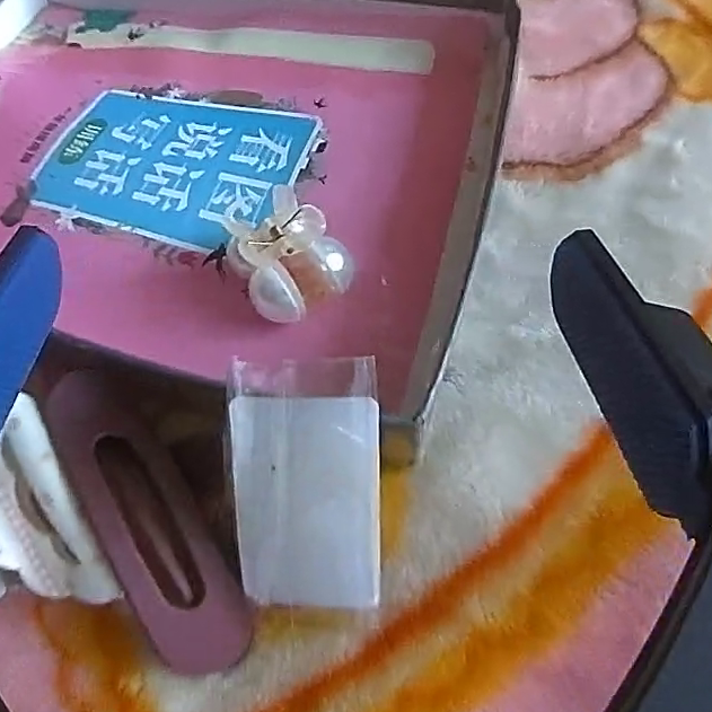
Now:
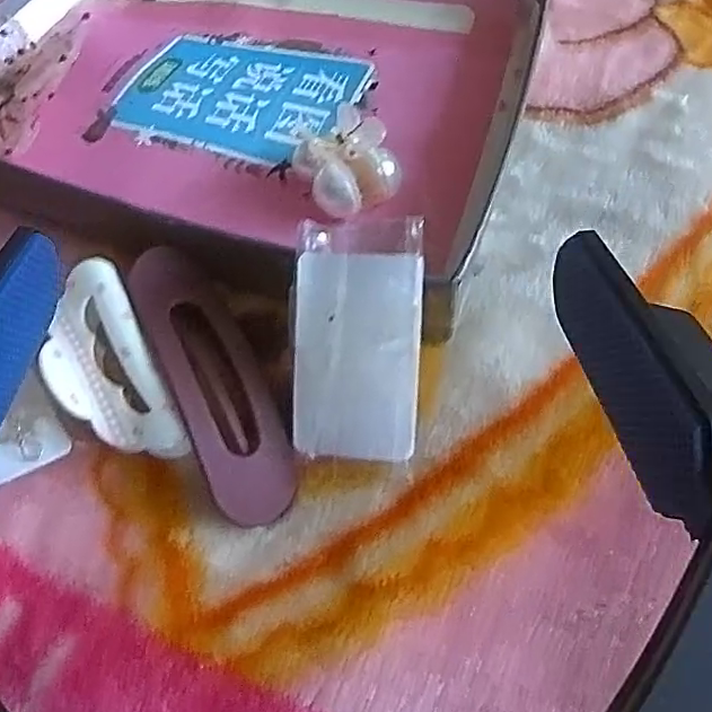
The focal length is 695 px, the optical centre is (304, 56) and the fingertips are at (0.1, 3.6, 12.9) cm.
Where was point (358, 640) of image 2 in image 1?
out of view
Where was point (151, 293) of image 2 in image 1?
[73, 427]
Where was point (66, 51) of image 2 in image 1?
out of view
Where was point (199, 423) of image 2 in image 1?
[133, 577]
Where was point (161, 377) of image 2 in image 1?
[88, 527]
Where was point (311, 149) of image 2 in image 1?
[244, 246]
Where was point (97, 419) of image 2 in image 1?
[25, 569]
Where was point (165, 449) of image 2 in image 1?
[100, 603]
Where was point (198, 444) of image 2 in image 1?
[134, 599]
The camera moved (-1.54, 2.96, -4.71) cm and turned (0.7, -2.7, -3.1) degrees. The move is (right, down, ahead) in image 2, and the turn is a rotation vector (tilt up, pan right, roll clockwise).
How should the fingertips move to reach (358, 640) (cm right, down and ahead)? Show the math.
Match in image 1: out of view, so can't triangulate
Depth ~ 15.0 cm
Right of the camera ~ 1.6 cm
Down from the camera ~ 17.2 cm
From the fingertips = (right, down, depth) - fingertips = (1.6, 17.2, 15.0) - (0.1, 3.6, 12.9) = (1.5, 13.6, 2.1) cm
Between the fingers? no
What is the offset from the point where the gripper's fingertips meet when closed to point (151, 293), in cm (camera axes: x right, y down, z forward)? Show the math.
Match in image 1: (73, 427)
Lens distortion: too large to triangulate
Depth ~ 23.5 cm
Right of the camera ~ -5.5 cm
Down from the camera ~ 8.5 cm
From the fingertips = (right, down, depth) - fingertips = (-5.5, 8.5, 23.5) - (0.1, 3.6, 12.9) = (-5.6, 4.9, 10.6) cm
Between the fingers? no
